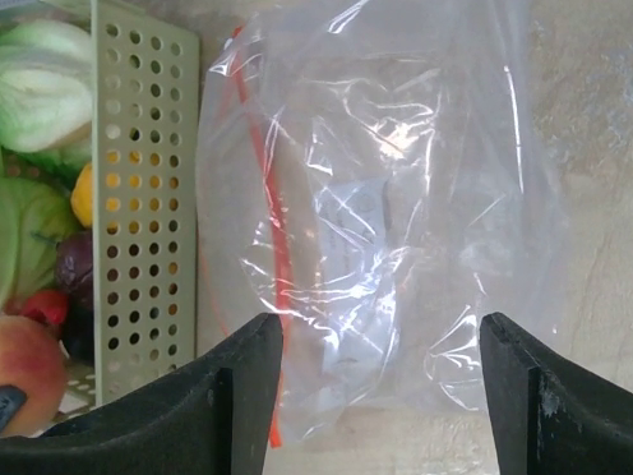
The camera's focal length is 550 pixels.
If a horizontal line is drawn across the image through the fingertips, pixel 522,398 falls below it.
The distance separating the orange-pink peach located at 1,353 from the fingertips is 29 cm.
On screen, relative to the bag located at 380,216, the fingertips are lower.
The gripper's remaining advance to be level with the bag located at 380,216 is 14 cm.
